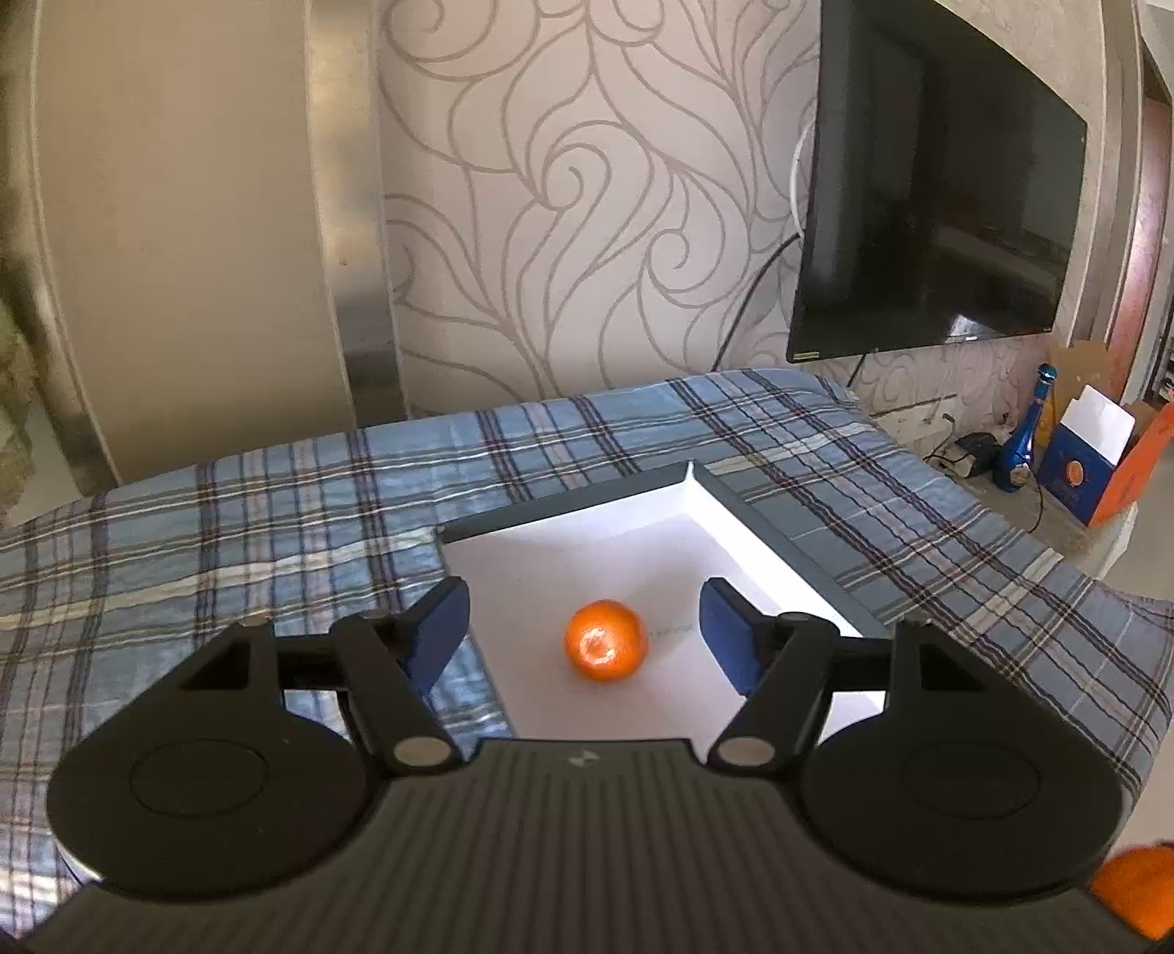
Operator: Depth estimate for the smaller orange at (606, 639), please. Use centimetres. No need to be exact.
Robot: ~24 cm
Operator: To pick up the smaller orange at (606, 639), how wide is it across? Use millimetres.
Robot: ~38 mm
